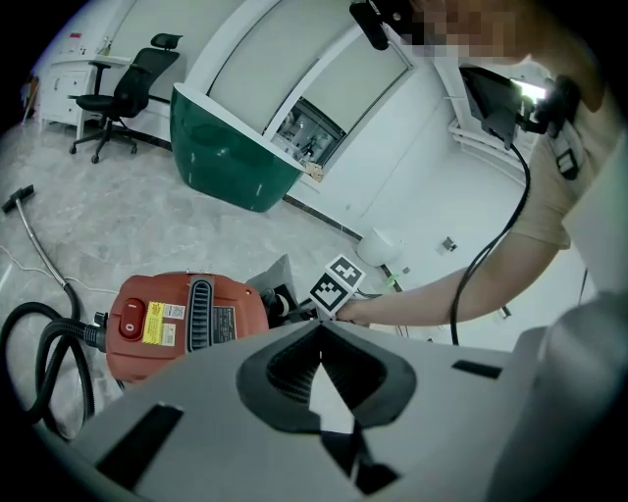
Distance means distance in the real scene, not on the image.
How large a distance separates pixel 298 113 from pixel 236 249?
5.418 feet

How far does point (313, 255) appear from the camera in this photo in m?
1.356

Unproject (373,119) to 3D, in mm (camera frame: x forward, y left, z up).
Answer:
(1370, -664, 1571)

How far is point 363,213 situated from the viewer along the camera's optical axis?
2.312 m

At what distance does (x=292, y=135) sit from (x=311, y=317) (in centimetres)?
195.2

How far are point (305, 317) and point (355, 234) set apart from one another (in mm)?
2419

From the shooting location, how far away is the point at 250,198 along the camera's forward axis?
1115mm

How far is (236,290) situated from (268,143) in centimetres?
152.1

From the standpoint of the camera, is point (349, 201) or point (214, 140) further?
point (349, 201)

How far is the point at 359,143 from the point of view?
1.564 meters

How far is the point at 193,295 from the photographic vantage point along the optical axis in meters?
0.166

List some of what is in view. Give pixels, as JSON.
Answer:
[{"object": "office chair", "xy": [124, 93]}]

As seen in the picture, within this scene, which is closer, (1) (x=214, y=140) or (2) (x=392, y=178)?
(1) (x=214, y=140)

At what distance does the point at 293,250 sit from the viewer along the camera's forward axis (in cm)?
121.6

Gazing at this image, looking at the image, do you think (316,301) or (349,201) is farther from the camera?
(349,201)

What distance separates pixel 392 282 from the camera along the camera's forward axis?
6.661ft

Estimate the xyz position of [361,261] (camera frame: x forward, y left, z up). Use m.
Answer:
(2.045, -0.619, -0.157)

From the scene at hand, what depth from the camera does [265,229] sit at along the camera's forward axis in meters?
1.168
